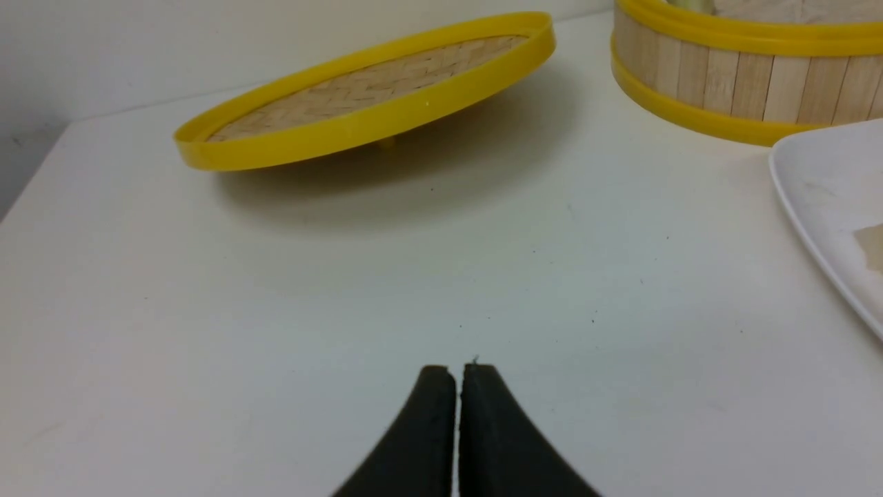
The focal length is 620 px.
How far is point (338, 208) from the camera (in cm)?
40.0
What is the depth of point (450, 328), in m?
0.307
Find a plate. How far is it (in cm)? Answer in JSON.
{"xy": [348, 119], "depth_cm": 30.9}
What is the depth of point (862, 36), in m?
0.316
